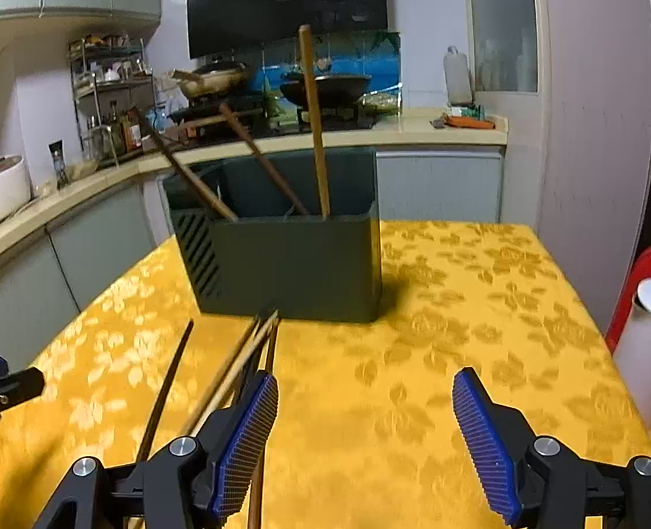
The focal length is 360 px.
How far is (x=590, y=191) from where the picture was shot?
2.085 ft

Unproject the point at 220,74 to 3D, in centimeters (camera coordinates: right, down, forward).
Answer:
(-38.5, -67.5, 111.2)

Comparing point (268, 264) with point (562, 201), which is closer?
point (268, 264)

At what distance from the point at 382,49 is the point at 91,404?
1.511 m

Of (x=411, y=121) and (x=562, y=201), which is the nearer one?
(x=562, y=201)

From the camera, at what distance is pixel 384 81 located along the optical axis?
135.1 centimetres

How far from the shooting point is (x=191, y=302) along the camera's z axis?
1.411 ft

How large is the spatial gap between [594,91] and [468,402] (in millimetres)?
797

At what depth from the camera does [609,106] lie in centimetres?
53.9

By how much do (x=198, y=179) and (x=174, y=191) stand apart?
4.0 centimetres

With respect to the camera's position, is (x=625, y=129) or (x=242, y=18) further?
(x=242, y=18)

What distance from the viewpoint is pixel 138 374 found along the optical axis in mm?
316

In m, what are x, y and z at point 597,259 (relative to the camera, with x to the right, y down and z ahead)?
(0.666, -0.024, 0.700)

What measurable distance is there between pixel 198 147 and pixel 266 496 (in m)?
1.127

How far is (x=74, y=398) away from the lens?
0.285m

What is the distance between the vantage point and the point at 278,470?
0.213m

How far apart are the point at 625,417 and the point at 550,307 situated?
161 mm

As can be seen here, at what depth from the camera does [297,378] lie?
294 millimetres

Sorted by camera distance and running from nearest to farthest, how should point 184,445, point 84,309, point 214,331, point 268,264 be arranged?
point 184,445 → point 268,264 → point 214,331 → point 84,309

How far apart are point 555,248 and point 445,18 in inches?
42.89

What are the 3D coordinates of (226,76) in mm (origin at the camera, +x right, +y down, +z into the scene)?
(-367, -669, 1124)

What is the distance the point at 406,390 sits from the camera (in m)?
0.266

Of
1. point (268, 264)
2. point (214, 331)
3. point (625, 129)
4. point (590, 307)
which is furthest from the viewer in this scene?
point (590, 307)
